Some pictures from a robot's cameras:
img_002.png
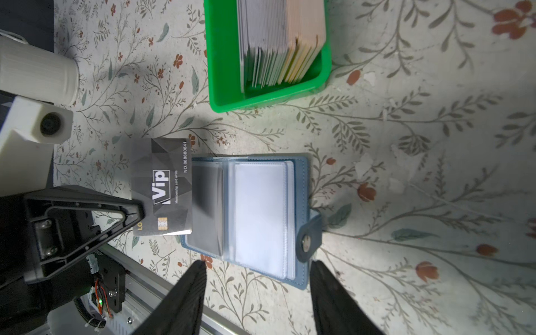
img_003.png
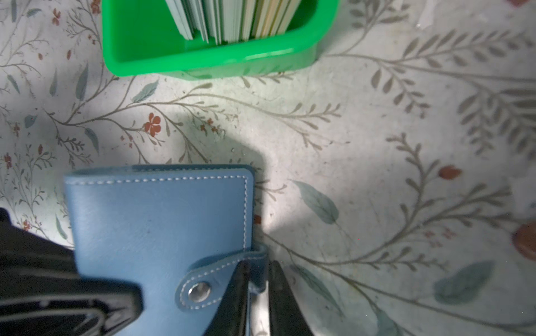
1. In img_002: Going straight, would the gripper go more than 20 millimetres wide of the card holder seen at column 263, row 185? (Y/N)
N.
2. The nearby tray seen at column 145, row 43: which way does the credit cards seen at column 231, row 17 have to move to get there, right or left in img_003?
left
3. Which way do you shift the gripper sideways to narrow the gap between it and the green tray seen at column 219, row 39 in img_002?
left
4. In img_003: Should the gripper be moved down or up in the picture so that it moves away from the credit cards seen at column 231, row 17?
down
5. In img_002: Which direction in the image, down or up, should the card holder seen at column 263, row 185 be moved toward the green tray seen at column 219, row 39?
up
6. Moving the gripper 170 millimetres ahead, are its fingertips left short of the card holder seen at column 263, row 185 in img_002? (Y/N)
N.
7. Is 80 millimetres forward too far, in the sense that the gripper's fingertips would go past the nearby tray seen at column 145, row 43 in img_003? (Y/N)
Y.
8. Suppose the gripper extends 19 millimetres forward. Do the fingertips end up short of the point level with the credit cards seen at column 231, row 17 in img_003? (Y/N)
Y.
